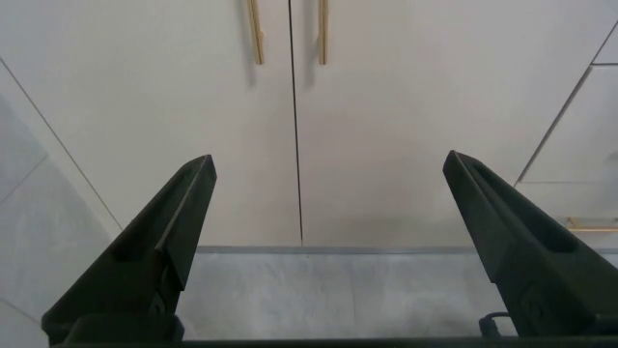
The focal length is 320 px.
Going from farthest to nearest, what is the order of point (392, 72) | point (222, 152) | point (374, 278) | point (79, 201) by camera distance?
1. point (374, 278)
2. point (79, 201)
3. point (222, 152)
4. point (392, 72)

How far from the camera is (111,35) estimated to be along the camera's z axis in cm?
36.7

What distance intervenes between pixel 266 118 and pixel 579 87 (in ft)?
1.386

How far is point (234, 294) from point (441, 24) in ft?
2.137

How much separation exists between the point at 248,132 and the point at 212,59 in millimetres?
114

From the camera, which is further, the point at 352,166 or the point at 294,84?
the point at 352,166

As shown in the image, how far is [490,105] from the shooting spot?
43.0cm

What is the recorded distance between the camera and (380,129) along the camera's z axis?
455mm

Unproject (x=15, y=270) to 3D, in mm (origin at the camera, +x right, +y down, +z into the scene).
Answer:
(-443, 139, 468)

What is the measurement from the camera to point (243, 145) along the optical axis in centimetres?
47.6

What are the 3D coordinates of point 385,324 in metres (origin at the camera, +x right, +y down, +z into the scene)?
(0.165, 0.313, 0.669)

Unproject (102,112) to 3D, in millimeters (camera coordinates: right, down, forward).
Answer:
(-292, -93, 441)

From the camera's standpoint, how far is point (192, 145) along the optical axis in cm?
47.7

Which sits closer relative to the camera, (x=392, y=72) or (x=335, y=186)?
(x=392, y=72)

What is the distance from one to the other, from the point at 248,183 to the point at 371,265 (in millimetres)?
382

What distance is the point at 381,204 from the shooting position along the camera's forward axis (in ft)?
1.862

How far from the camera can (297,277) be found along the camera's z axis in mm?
725

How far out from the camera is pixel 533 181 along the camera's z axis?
0.530 meters

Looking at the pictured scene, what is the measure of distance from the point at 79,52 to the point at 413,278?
736 millimetres

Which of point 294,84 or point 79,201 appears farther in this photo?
point 79,201

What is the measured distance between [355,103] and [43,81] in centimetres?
41.7

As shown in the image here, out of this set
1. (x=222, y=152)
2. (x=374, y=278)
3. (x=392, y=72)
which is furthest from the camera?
(x=374, y=278)

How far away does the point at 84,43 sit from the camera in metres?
0.374
